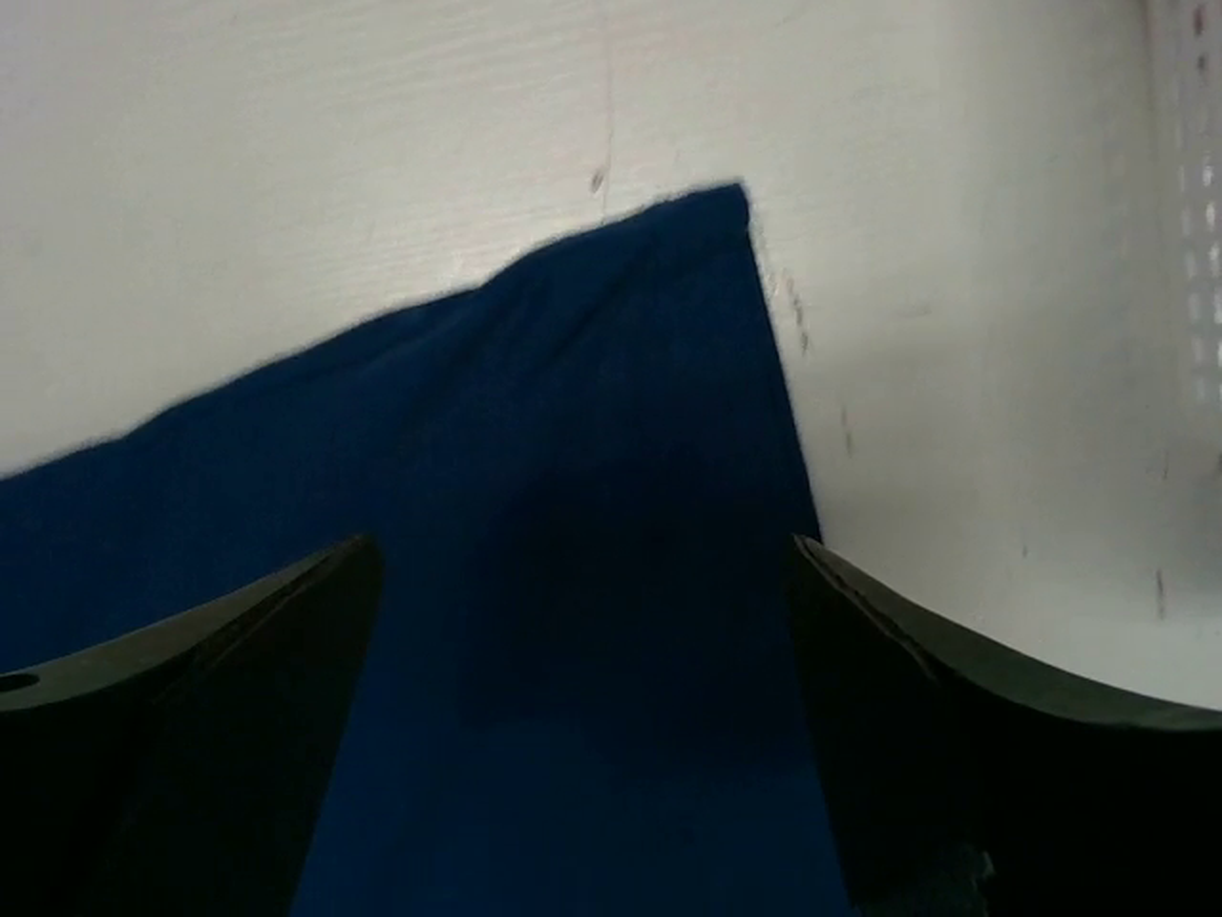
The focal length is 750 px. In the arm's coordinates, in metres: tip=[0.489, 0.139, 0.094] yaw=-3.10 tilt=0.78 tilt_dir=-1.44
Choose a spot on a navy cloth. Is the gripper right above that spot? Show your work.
Navy cloth: pixel (558, 440)
Going straight down, the gripper lands at: (611, 498)
Gap right in the picture ≈ -0.015 m
Gap up in the picture ≈ 0.018 m
Picture right, in the arm's axes = (cos(yaw), sin(yaw)) = (cos(-3.10), sin(-3.10)) = (-0.999, -0.042)
Picture up, in the arm's axes = (-sin(yaw), cos(yaw)) = (0.042, -0.999)
Move = gap right × picture right + gap up × picture up = -0.015 × (-0.999, -0.042) + 0.018 × (0.042, -0.999) = (0.016, -0.017) m
Target = tip + move = (0.489, 0.139) + (0.016, -0.017) = (0.505, 0.122) m
Length of the move = √(0.016² + (-0.017)²) = 0.023 m
Lined up (within 0.02 m)? 0.023 ≥ 0.02, so no
